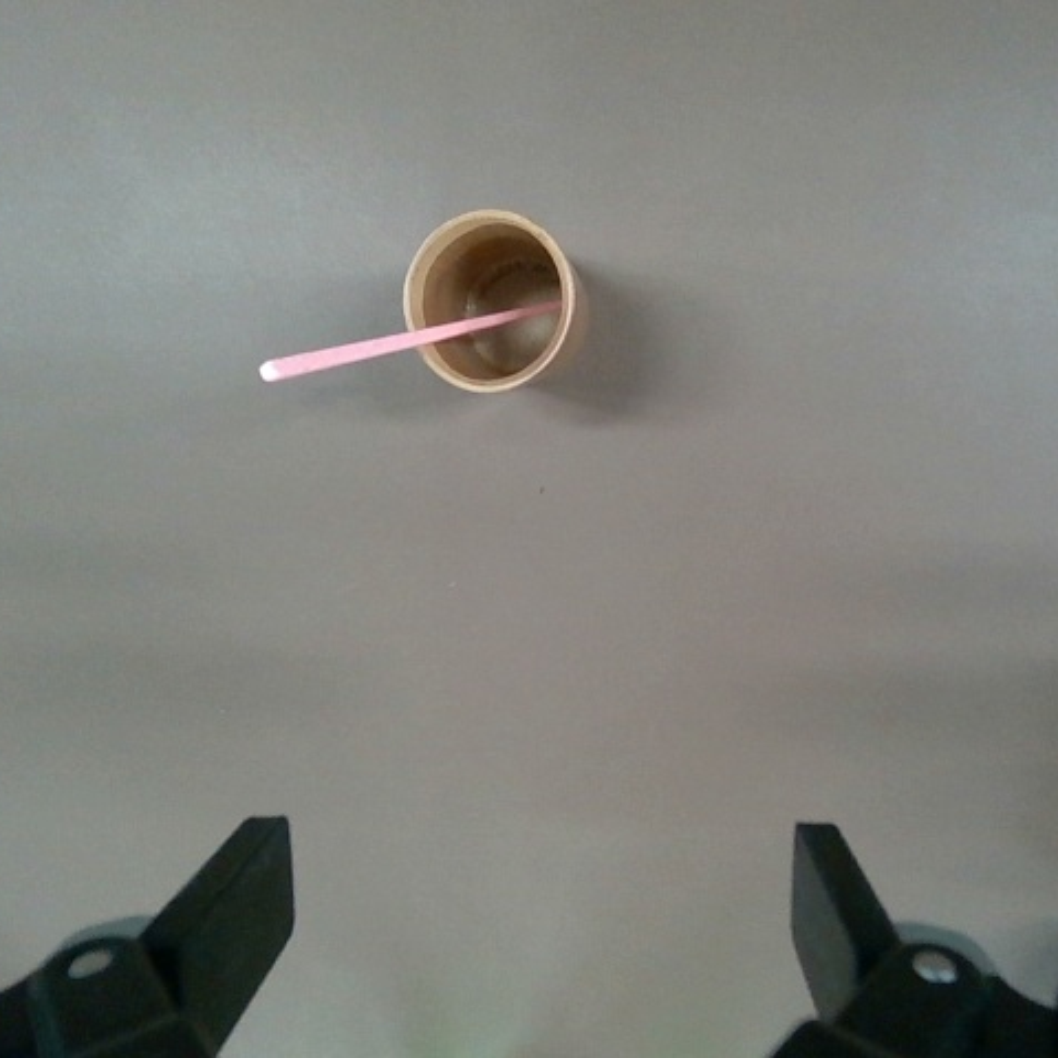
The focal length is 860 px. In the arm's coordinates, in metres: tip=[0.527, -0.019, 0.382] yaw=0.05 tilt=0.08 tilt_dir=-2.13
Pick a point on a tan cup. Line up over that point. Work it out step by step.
Tan cup: pixel (486, 263)
Where the gripper would land: (610, 520)
Gap right in the image ≈ -0.066 m
Gap up in the image ≈ 0.150 m
Image right, in the arm's axes = (cos(yaw), sin(yaw)) = (cos(0.05), sin(0.05)) = (0.999, 0.050)
Image up, in the arm's axes = (-sin(yaw), cos(yaw)) = (-0.050, 0.999)
Move = gap right · image right + gap up · image up = -0.066 · (0.999, 0.050) + 0.150 · (-0.050, 0.999) = (-0.073, 0.147) m
Goal = tip + move = (0.527, -0.019) + (-0.073, 0.147) = (0.454, 0.128) m
Distance to move = √((-0.073)² + 0.147²) = 0.164 m
Lined up before moving (within 0.02 m)? 0.164 ≥ 0.02, so no
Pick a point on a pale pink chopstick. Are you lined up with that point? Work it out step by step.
Pale pink chopstick: pixel (296, 364)
Where the gripper would land: (610, 520)
Gap right in the image ≈ -0.116 m
Gap up in the image ≈ 0.095 m
Image right, in the arm's axes = (cos(yaw), sin(yaw)) = (cos(0.05), sin(0.05)) = (0.999, 0.050)
Image up, in the arm's axes = (-sin(yaw), cos(yaw)) = (-0.050, 0.999)
Move = gap right · image right + gap up · image up = -0.116 · (0.999, 0.050) + 0.095 · (-0.050, 0.999) = (-0.121, 0.089) m
Goal = tip + move = (0.527, -0.019) + (-0.121, 0.089) = (0.406, 0.070) m
Distance to move = √((-0.121)² + 0.089²) = 0.150 m
Lined up (within 0.02 m)? 0.150 ≥ 0.02, so no
